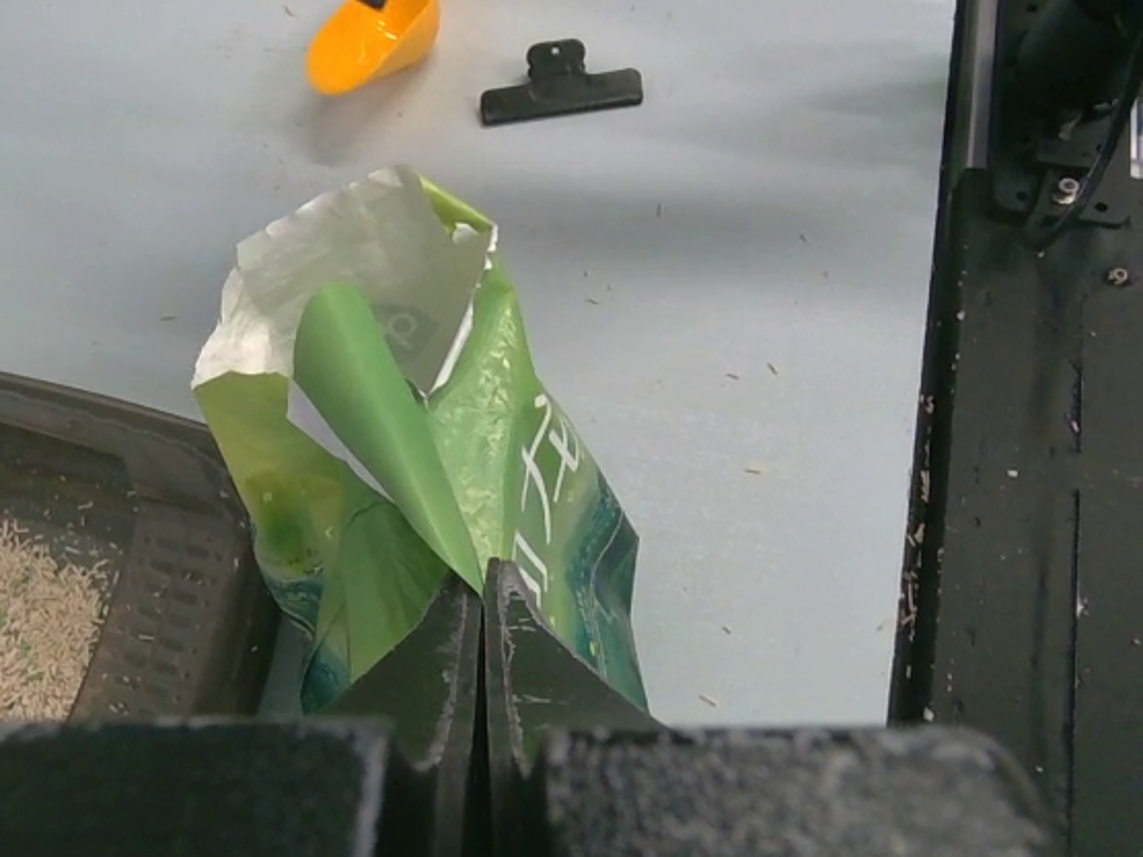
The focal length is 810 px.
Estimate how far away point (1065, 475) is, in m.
0.394
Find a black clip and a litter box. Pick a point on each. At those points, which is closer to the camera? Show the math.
Black clip: pixel (560, 89), depth ≈ 50.2 cm
Litter box: pixel (144, 512), depth ≈ 35.9 cm
Depths: 35.9 < 50.2
Answer: litter box
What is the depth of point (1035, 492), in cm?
39.3
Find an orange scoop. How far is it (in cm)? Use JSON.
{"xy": [364, 44], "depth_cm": 50.0}
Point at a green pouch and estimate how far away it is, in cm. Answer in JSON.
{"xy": [399, 451], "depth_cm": 15.3}
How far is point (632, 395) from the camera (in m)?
0.436
